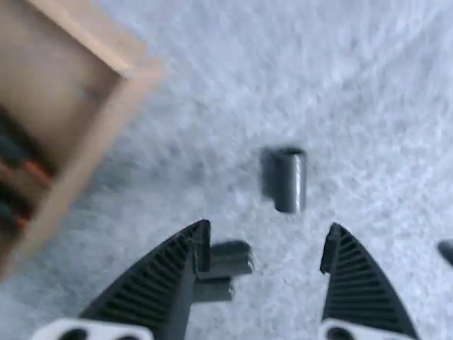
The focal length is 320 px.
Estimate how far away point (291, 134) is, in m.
0.177
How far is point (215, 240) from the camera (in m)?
0.203
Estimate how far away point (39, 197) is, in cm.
19.4
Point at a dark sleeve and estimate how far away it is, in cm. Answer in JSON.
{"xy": [287, 178], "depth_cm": 17.3}
